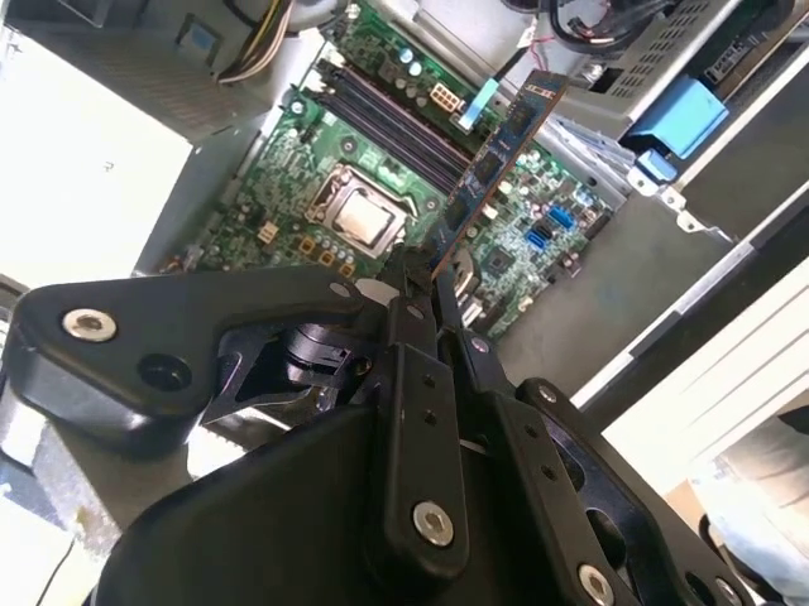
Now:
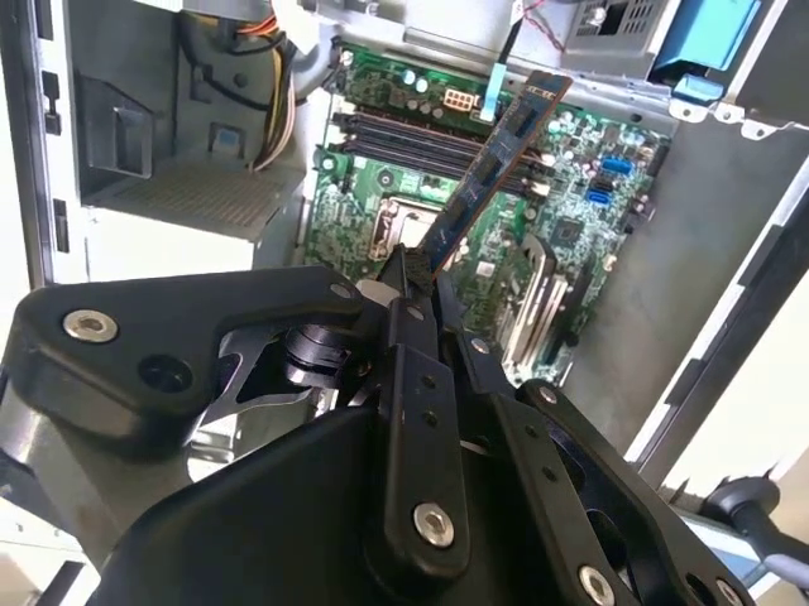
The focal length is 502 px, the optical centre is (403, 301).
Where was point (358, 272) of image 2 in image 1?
[288, 227]
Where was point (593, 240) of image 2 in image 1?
[518, 278]
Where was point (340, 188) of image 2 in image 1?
[300, 137]
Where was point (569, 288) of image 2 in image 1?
[482, 314]
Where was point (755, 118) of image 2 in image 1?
[691, 212]
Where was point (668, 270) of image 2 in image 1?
[572, 326]
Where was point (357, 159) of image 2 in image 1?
[327, 114]
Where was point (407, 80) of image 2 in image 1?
[404, 58]
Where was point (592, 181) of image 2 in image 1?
[536, 223]
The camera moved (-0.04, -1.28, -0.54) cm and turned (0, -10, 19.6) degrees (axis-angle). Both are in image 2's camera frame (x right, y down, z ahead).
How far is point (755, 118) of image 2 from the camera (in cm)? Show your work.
In image 1: (691, 212)
Lens distortion: small
Without the rotation = (691, 212) rotated by (0, 10, -19.6) degrees = (765, 83)
Disparity in y = 83 − 118 = -35 px
Pixels from centre = 83 − 301 = -218 px
Depth = (focal length × move down − pixels from centre × move ahead) / disparity = (502 × (-1.28) − (-218) × (-0.54)) / (-35) = (-642.56 − 117.72) / (-35) = -760.28 / (-35) = 21.7 cm
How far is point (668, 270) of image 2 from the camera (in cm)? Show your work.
In image 1: (572, 326)
Lens distortion: small
Without the rotation = (572, 326) rotated by (0, 10, -19.6) degrees = (673, 250)
Disparity in y = 250 − 270 = -20 px
Pixels from centre = 250 − 301 = -51 px
Depth = (focal length × move down − pixels from centre × move ahead) / disparity = (502 × (-1.28) − (-51) × (-0.54)) / (-20) = (-642.56 − 27.54) / (-20) = -670.1 / (-20) = 33.5 cm
